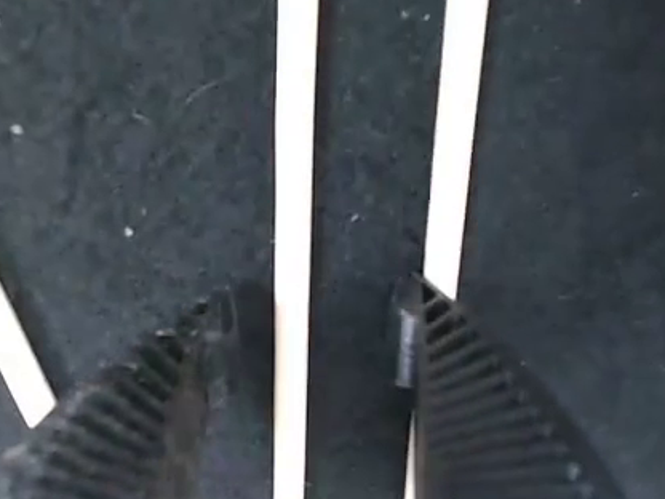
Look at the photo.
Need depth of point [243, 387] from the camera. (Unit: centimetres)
13.4
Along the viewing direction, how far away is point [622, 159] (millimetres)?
123
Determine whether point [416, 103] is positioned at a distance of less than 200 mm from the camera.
yep
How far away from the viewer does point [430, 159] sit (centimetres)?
11.9
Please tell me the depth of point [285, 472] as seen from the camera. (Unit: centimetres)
14.3
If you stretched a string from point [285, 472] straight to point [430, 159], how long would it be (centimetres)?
6.8
